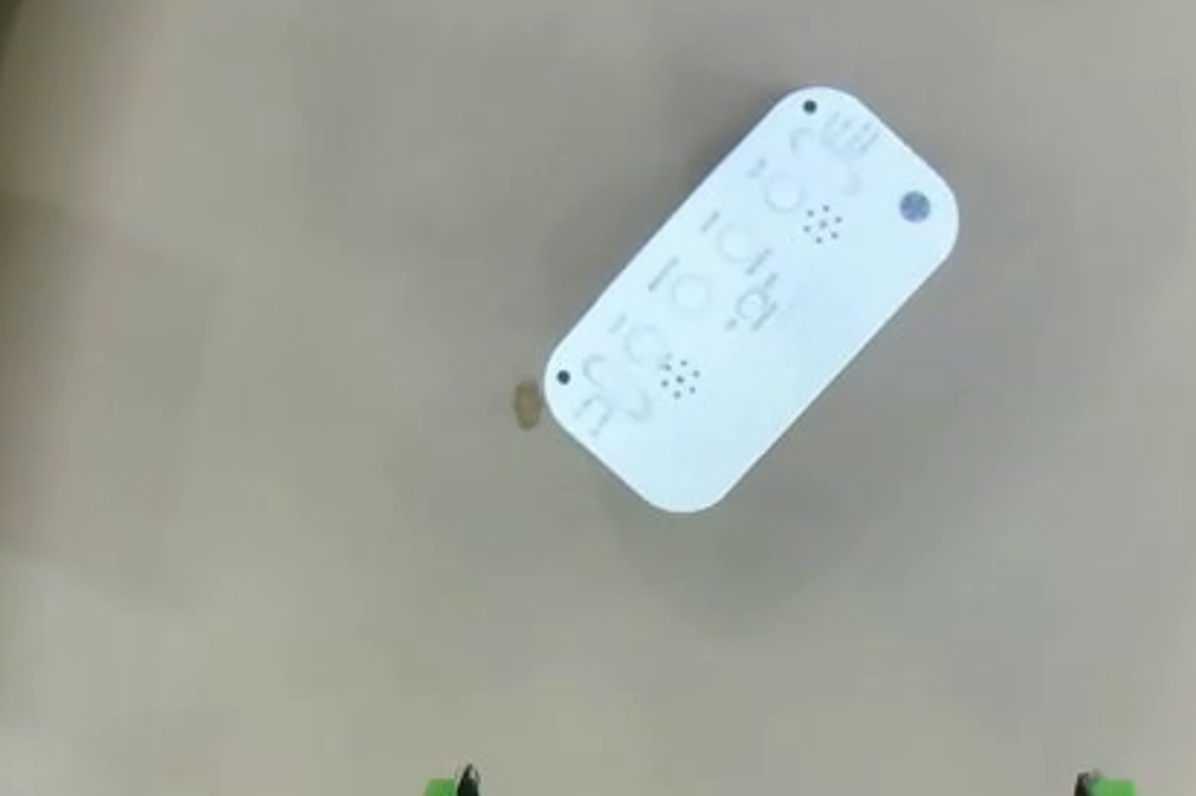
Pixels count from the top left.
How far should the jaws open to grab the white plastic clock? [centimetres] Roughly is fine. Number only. 7
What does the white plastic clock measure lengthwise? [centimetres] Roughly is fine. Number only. 13
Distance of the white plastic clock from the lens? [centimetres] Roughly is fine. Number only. 31
